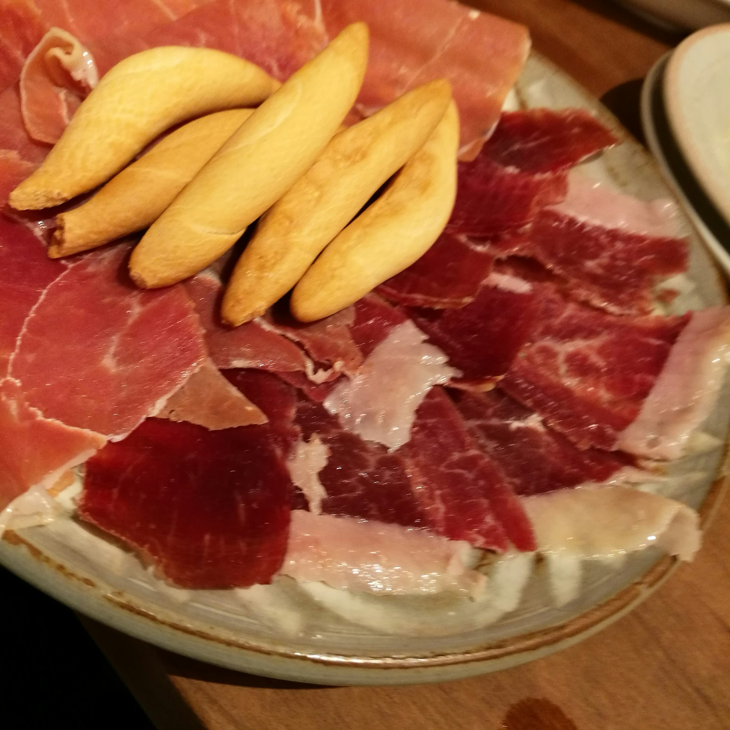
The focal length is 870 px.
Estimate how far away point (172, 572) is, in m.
0.220
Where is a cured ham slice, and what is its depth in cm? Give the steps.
Location: (194, 501)
Edge pixels: (86, 471), (287, 528)
Size in the image = √((287 − 86)² + (528 − 471)²) = 209 px
True size ≈ 5.6 cm
Depth = focal length × true size ÷ size in the image = 870 × 5.6 ÷ 209 = 23.3 cm
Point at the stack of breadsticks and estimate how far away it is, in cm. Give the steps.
Location: (255, 176)
Edge pixels: (21, 183), (455, 183)
Size in the image = 455 − 21 = 434 px
True size ≈ 12.3 cm
Depth = focal length × true size ÷ size in the image = 870 × 12.3 ÷ 434 = 24.7 cm
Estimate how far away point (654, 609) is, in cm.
27.5
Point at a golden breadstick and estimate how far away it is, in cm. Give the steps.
Location: (139, 116)
Edge pixels: (10, 195), (236, 57)
Size in the image = √((236 − 10)² + (195 − 57)²) = 265 px
True size ≈ 7.3 cm
Depth = focal length × true size ÷ size in the image = 870 × 7.3 ÷ 265 = 24.0 cm
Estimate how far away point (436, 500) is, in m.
0.254
